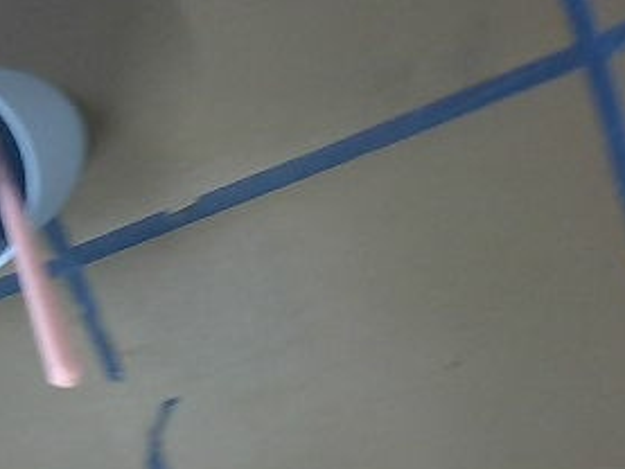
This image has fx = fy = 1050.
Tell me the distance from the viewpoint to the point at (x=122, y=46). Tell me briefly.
Seen from the camera, the point at (x=122, y=46) lies at a depth of 0.46 meters.
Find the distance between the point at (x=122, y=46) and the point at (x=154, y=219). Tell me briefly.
From the point at (x=122, y=46) to the point at (x=154, y=219) it is 0.08 meters.
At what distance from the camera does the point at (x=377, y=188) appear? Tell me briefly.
Looking through the camera, the point at (x=377, y=188) is about 0.47 meters away.
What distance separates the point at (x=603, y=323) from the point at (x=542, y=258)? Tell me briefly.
The real-world distance between the point at (x=603, y=323) and the point at (x=542, y=258) is approximately 0.04 meters.
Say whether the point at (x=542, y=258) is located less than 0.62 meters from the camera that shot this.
Yes
